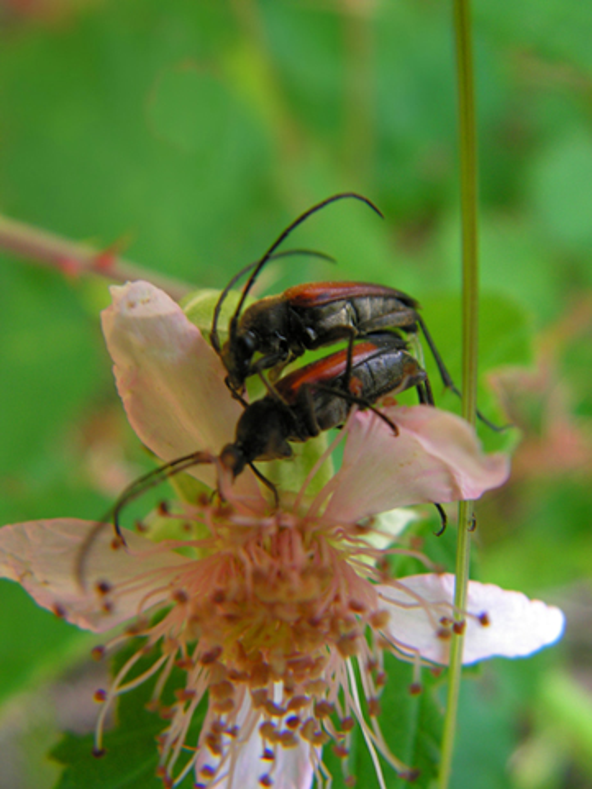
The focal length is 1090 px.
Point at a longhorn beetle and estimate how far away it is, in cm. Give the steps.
Position in the image: (297, 414)
Edge pixels: (81, 548), (412, 358)
Size in the image = sqrt((412 - 81)**2 + (548 - 358)**2) = 382 px
Actual size ~ 1.6 cm
Depth = focal length * actual size / size in the image = 1090 * 1.6 / 382 = 4.6 cm
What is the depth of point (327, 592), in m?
0.048
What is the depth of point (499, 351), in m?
0.060
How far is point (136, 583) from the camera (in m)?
0.049
